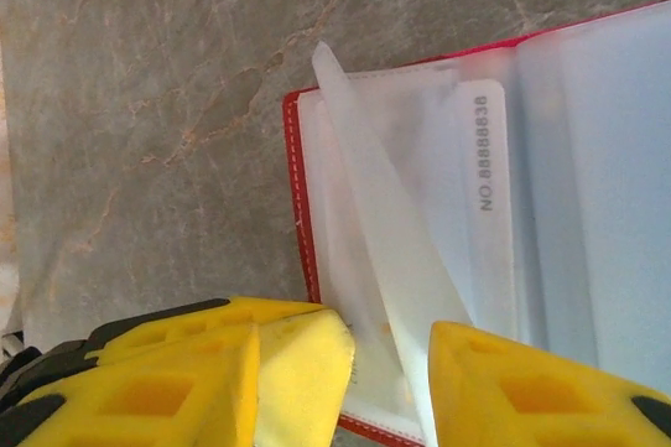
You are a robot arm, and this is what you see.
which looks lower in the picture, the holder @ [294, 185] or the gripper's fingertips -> the gripper's fingertips
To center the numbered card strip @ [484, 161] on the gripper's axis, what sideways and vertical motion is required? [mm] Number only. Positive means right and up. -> [29, 28]
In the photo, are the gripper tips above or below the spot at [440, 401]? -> above
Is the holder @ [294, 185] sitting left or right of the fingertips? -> left
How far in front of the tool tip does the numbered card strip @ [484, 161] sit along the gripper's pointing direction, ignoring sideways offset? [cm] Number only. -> 2.4
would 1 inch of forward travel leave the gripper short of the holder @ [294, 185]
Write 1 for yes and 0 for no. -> 1
